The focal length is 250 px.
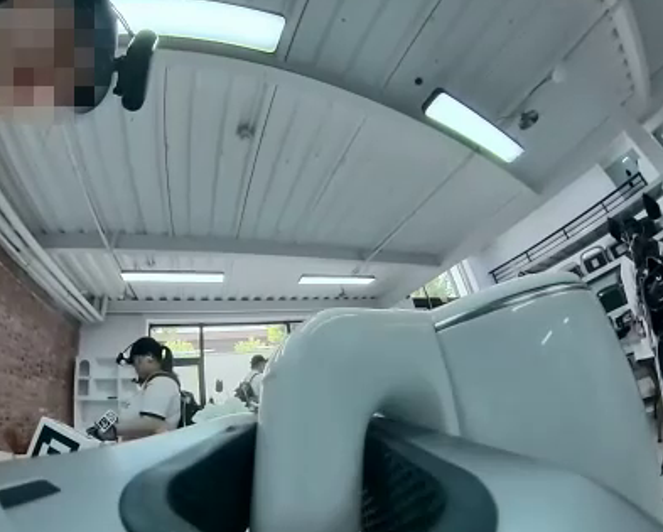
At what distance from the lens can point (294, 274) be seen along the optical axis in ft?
13.502

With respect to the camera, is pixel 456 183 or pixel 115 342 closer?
pixel 456 183

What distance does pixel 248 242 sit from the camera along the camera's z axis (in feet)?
9.800

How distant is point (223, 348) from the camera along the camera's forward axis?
14.060 ft

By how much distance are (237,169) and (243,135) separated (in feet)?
1.229

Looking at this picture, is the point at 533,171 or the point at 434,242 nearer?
the point at 533,171

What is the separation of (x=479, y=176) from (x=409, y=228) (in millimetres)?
1148

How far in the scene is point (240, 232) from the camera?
113.48 inches

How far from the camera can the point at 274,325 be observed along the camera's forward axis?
4825 millimetres

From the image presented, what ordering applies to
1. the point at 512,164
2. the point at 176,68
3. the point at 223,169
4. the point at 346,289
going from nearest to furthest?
the point at 176,68
the point at 223,169
the point at 512,164
the point at 346,289

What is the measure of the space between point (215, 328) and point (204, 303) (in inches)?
20.50

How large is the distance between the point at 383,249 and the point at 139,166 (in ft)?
10.730

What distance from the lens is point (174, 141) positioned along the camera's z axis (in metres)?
1.699

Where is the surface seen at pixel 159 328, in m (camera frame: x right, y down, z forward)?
(-3.135, 1.111, 3.962)

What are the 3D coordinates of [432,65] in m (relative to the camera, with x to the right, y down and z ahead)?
(0.775, -1.501, 1.615)

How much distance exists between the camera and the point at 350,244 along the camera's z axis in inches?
142.28

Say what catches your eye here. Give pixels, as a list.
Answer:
- handle [306,480]

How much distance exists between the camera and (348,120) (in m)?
1.940
